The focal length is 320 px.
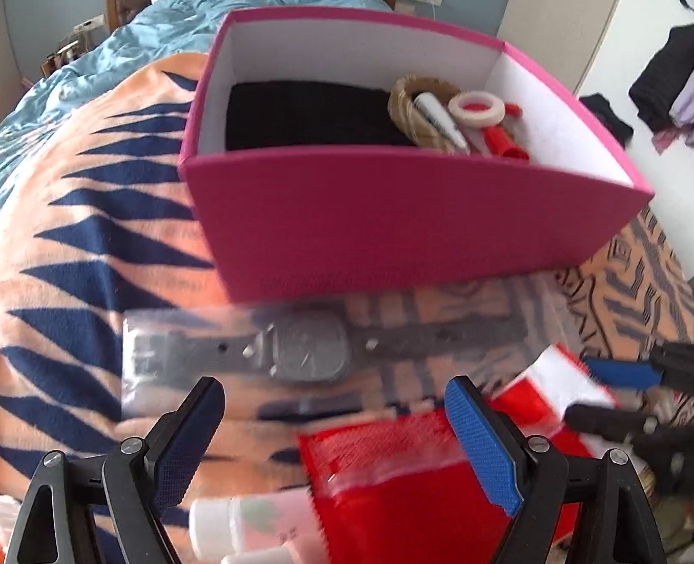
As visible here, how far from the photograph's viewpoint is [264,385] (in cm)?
15.2

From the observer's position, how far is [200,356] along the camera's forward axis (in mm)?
152

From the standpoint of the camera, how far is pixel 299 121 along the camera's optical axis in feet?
0.742

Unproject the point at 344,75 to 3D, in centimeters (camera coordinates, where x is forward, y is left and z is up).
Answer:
(27.2, 0.1, 21.0)

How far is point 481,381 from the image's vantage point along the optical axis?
0.168m

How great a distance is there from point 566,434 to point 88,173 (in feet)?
1.357

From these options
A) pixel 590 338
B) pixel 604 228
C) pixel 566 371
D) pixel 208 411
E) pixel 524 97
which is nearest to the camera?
pixel 208 411

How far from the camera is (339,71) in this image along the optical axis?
0.876 ft

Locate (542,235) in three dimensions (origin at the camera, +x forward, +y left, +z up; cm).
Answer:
(16.3, -11.8, 2.9)

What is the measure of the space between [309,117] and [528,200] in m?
0.180

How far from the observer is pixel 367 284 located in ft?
0.576

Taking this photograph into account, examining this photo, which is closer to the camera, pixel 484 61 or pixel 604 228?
pixel 604 228

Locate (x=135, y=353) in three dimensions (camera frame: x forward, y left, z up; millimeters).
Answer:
(145, 118, -39)

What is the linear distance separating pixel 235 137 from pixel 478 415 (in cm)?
22.6

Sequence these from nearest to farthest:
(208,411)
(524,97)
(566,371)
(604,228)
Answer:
1. (208,411)
2. (566,371)
3. (604,228)
4. (524,97)

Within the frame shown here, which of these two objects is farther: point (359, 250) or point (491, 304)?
point (491, 304)

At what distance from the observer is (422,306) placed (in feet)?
0.621

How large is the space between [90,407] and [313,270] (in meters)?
0.141

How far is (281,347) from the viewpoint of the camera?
160 millimetres

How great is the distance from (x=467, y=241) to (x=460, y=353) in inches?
2.65

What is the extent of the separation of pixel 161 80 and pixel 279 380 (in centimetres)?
43.3

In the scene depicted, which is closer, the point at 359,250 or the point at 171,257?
the point at 359,250

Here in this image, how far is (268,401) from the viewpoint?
0.485 feet
